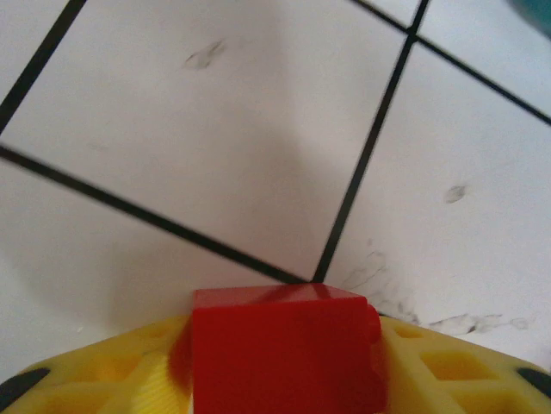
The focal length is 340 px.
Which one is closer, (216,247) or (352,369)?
(352,369)

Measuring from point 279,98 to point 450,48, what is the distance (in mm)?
74

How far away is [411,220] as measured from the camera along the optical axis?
0.117 metres

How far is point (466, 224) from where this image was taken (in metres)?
0.122

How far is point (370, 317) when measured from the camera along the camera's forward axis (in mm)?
85

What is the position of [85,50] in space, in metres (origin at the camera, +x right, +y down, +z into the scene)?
(-0.054, -0.045, 0.097)

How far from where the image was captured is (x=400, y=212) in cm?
11.6

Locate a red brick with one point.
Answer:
(281, 345)

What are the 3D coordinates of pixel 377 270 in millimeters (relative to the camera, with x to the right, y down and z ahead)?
(34, 20, 112)

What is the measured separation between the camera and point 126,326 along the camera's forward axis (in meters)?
0.092

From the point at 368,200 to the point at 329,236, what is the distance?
1.9 cm

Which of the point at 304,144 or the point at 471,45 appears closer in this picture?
the point at 304,144

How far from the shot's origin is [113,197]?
0.094 m

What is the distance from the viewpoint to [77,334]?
0.089 metres

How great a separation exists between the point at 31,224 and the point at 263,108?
7.3 centimetres

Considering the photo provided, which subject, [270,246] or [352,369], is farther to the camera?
[270,246]

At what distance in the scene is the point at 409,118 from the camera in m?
0.121

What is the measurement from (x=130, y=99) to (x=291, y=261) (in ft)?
0.222
